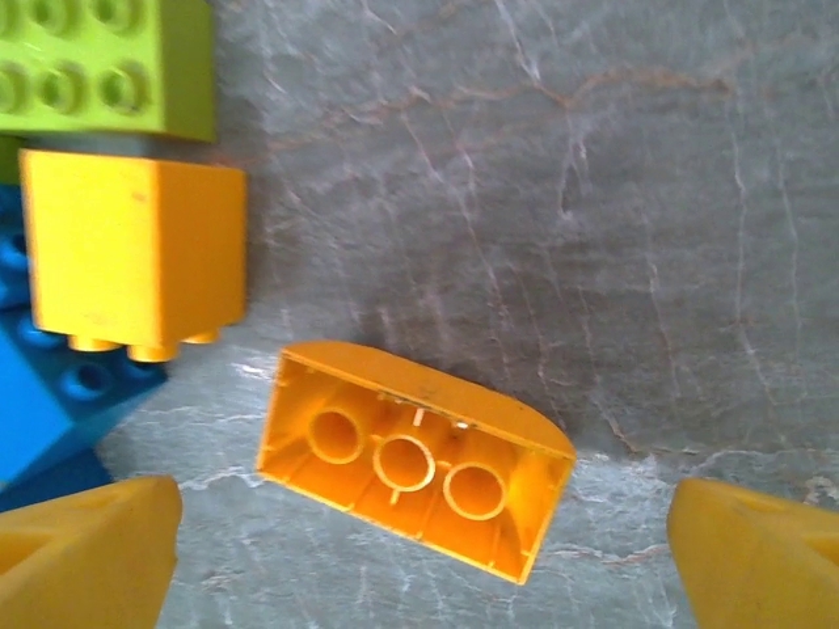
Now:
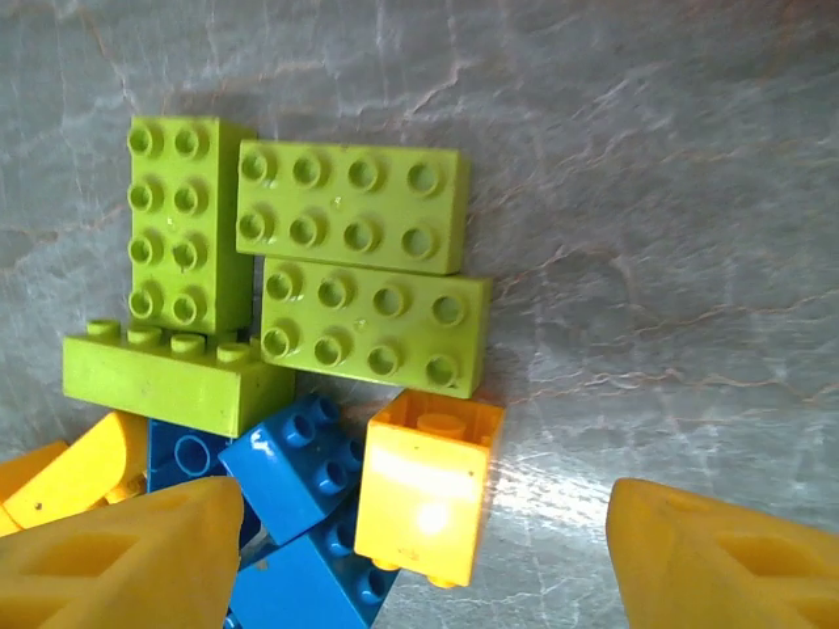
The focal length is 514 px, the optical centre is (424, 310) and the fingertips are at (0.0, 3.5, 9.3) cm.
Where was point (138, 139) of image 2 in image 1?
out of view
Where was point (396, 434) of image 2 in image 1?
[55, 161]
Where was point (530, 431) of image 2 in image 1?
[275, 196]
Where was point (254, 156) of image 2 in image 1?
out of view
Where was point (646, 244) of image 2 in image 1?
out of view
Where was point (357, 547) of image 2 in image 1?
[43, 321]
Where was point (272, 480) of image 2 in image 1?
out of view
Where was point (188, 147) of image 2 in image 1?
out of view
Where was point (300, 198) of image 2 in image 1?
out of view
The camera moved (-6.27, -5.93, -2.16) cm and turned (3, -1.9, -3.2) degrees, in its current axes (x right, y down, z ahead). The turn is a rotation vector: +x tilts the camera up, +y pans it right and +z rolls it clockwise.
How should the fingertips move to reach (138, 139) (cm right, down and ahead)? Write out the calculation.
In image 1: out of view, so can't triangulate
Estimated depth ≈ 15.3 cm
Right of the camera = (x - centre x) × depth / focal length = (138 - 424) × 15.3 / 514 = -8.5 cm
Down from the camera = (y - centre y) × depth / focal length = (139 - 310) × 15.3 / 514 = -5.1 cm
From the fingertips = (right, down, depth) - fingertips = (-8.5, -5.1, 15.3) - (0.0, 3.5, 9.3) = (-8.5, -8.6, 6.0) cm
Between the fingers? no
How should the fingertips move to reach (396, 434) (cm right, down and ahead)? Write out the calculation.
In image 1: (55, 161)
Lens distortion: small
Corrected for the turn = (55, 161) rotated by (-3, 1.9, 3.2) degrees = (93, 174)
Parallax in x = 93 - 396 = -303 px
Pixels from centre = 93 - 424 = -331 px
Depth = (focal length × move right - pixels from centre × move ahead) / parallax = (514 × (-6.27) - (-331) × (-2.16)) / (-303) = (-3222.78 - 714.96) / (-303) = -3937.74 / (-303) = 13.0 cm
Right of the camera = (x - centre x) × depth / focal length = (396 - 424) × 13.0 / 514 = -0.7 cm
Down from the camera = (y - centre y) × depth / focal length = (434 - 310) × 13.0 / 514 = 3.1 cm
From the fingertips = (right, down, depth) - fingertips = (-0.7, 3.1, 13.0) - (0.0, 3.5, 9.3) = (-0.7, -0.4, 3.7) cm
Between the fingers? no
